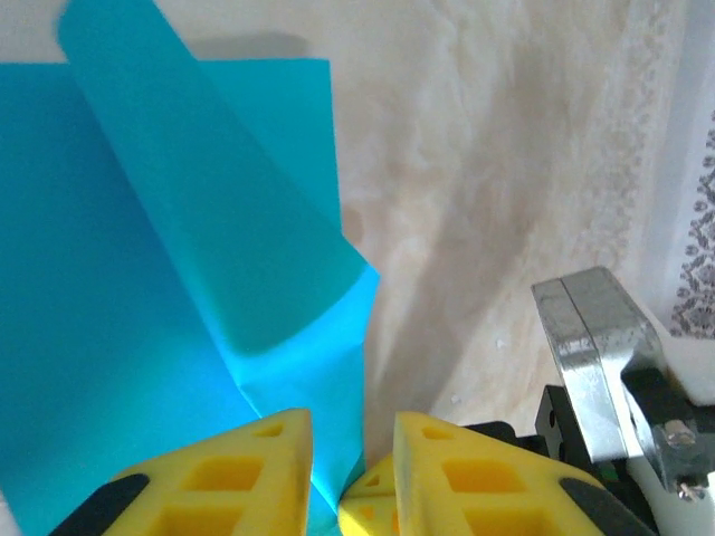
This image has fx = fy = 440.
point [264, 96] further from lens than point [432, 322]
True or false? False.
point [416, 109] further from lens than point [150, 355]
True or false? True.
point [59, 313] further from lens than point [389, 462]
True or false? False.
is point [27, 355] closer than 4 centimetres to the camera
True or false? False.
Give the 3D distance separating point [264, 96] and point [27, 355]. Answer in a sentence. The real-world distance between point [264, 96] and point [27, 355] is approximately 7.9 centimetres.
